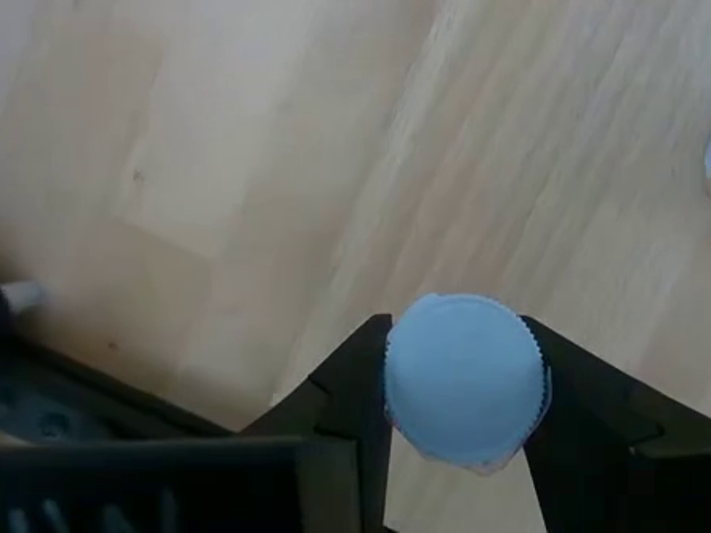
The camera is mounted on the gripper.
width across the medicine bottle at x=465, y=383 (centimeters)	3
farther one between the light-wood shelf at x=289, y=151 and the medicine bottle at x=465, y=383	light-wood shelf
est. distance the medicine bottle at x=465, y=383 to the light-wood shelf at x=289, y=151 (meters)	0.13
